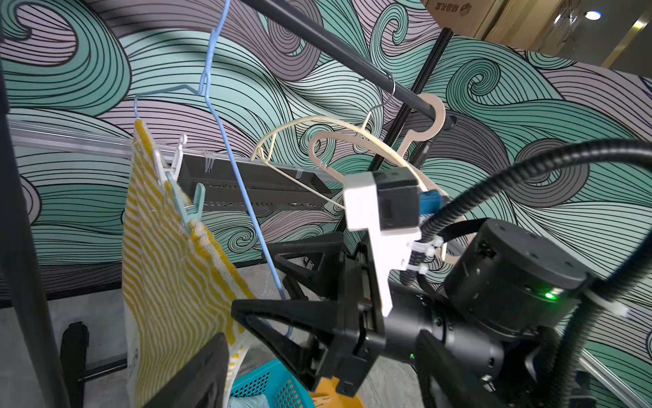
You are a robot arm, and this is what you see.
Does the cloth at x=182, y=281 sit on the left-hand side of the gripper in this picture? Yes.
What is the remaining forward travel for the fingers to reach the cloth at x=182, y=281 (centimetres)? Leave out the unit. 10.2
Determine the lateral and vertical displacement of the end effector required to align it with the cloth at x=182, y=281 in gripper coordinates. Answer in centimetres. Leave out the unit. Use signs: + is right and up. (-13.2, -6.7)
